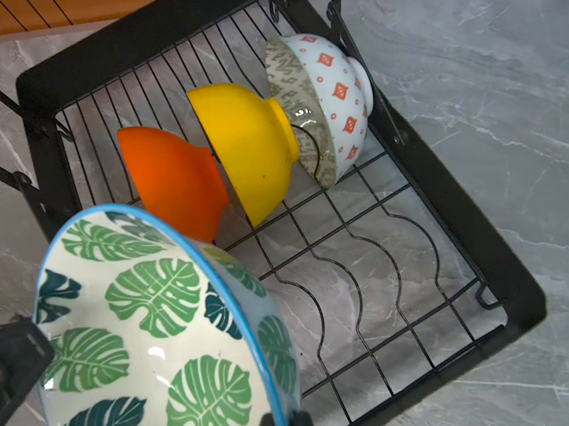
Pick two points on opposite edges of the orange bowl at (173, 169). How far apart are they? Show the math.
Real span ≈ 7.6 cm
Opposite edges: (124, 160), (226, 206)
Span in the image = √((226 − 124)² + (206 − 160)²) = 112 px
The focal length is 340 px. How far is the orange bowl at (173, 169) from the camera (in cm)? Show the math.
Depth = focal length × real span ÷ span in the image = 340 × 7.6 ÷ 112 = 23.1 cm
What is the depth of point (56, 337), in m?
0.14
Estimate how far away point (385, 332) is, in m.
0.28
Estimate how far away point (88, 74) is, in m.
0.36
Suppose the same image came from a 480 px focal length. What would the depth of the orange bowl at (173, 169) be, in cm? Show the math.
Depth = focal length × real span ÷ span in the image = 480 × 7.6 ÷ 112 = 32.6 cm
